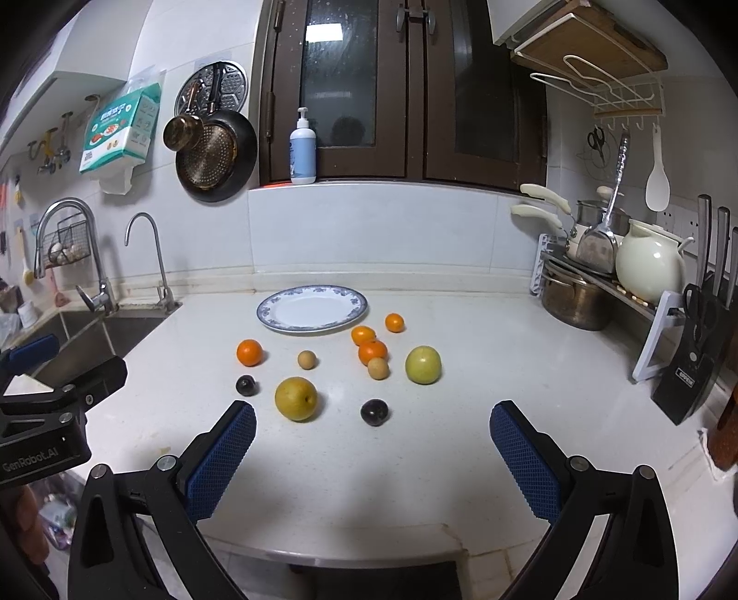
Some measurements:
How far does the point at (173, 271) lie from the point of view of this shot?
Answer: That's 0.637 m.
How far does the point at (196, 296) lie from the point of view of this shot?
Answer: That's 0.634 m.
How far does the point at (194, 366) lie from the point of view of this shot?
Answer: That's 0.375 m.
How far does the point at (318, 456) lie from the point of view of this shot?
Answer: That's 0.255 m.
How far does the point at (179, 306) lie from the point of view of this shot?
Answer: That's 0.582 m.
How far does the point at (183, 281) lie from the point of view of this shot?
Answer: That's 0.637 m.
